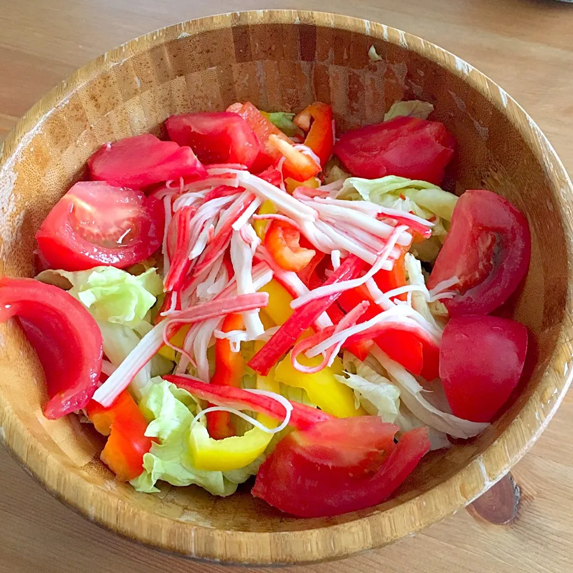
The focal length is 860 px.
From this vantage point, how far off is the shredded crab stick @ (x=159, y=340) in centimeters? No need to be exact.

33 cm

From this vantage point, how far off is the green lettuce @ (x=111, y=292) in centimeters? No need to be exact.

33 cm

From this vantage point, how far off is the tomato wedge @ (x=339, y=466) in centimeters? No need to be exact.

30 cm

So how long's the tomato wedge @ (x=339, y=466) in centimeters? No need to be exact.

6 cm

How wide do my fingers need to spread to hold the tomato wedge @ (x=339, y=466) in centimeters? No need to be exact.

3 cm

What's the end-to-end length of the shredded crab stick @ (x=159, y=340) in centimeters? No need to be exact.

8 cm

